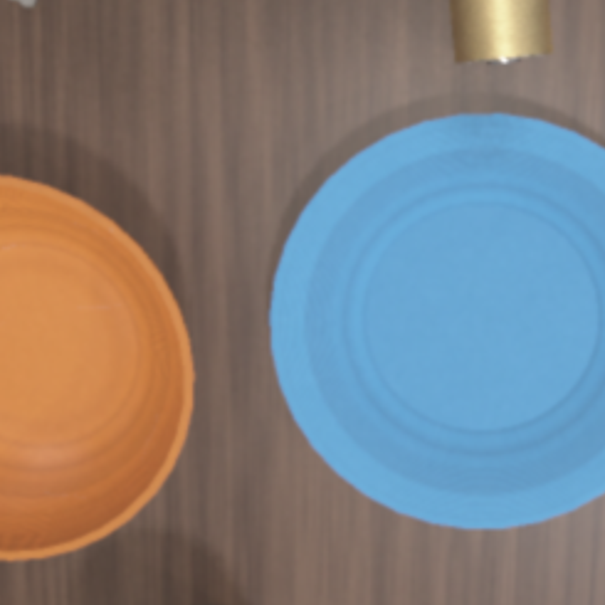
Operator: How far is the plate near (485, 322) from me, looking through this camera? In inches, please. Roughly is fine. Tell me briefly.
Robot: The camera sees the plate near (485, 322) at a depth of 14 inches.
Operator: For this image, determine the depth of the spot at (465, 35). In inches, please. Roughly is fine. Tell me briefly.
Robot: In camera coordinates, the spot at (465, 35) has a depth of 13 inches.
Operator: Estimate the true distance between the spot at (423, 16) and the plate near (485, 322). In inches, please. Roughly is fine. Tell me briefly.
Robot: Measured point to point, the spot at (423, 16) and the plate near (485, 322) are 4 inches apart.
